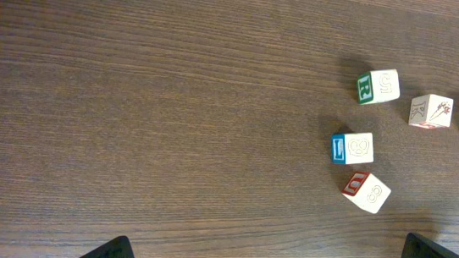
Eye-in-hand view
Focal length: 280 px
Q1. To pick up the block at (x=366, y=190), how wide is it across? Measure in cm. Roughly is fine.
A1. 4 cm

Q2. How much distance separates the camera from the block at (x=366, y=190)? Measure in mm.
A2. 275 mm

